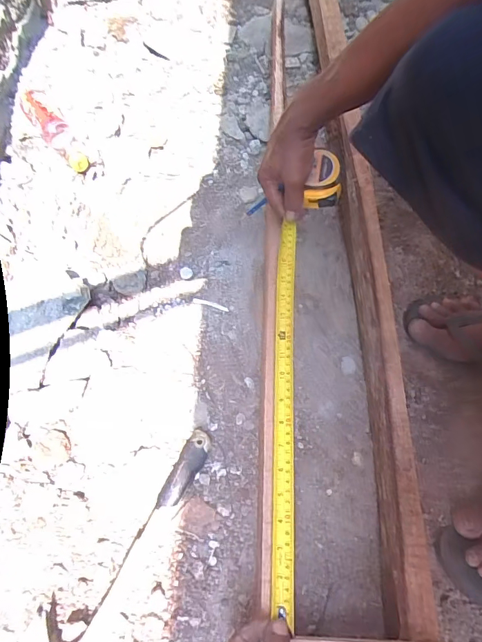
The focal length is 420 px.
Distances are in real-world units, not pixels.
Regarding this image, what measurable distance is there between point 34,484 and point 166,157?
22.30 inches

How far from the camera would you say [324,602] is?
46.2 cm

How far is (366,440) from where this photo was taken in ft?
1.757

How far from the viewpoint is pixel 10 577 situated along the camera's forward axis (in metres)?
0.464

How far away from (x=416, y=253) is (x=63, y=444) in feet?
1.956

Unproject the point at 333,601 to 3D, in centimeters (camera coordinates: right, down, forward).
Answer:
(10.3, 31.2, 46.4)

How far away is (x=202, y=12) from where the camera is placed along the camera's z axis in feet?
2.913

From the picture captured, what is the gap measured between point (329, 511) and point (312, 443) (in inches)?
3.13

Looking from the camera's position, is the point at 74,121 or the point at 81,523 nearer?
the point at 81,523

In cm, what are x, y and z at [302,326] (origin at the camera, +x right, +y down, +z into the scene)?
(8.7, 0.7, 58.8)

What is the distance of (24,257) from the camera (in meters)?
0.673

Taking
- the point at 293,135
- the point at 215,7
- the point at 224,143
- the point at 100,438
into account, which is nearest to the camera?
the point at 293,135

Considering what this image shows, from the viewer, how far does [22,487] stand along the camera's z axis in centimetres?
49.0

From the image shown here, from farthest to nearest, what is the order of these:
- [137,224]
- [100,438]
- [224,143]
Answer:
1. [224,143]
2. [137,224]
3. [100,438]

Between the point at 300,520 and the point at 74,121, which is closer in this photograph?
the point at 300,520

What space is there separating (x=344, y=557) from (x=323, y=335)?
0.903ft

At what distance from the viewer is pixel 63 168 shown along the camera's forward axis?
0.719m

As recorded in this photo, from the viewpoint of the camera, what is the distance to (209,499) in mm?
505

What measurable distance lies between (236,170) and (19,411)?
0.519 m

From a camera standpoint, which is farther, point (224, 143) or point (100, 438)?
point (224, 143)

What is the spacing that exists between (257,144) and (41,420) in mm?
591

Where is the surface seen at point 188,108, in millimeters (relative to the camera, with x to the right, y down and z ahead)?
(-100, -407, 800)

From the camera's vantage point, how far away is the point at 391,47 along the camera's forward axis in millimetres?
394
